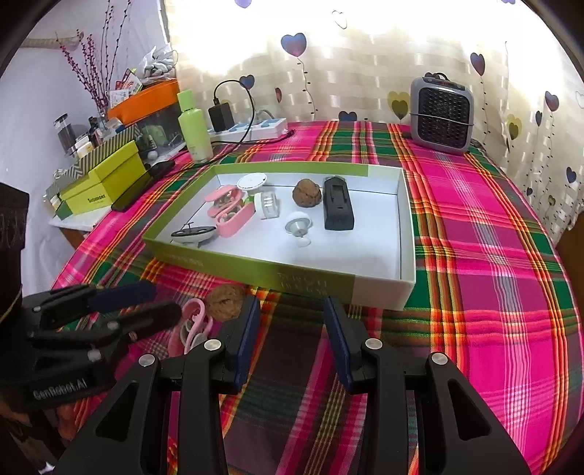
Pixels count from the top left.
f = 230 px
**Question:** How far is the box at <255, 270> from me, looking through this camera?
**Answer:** 154 mm

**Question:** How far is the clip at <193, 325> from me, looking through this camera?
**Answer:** 139 mm

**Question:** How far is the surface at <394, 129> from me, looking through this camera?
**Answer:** 396 mm

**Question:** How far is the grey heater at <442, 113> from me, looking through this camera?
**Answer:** 258 mm

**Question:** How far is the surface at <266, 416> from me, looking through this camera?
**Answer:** 105 mm

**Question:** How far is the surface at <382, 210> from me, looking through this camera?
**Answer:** 213 mm

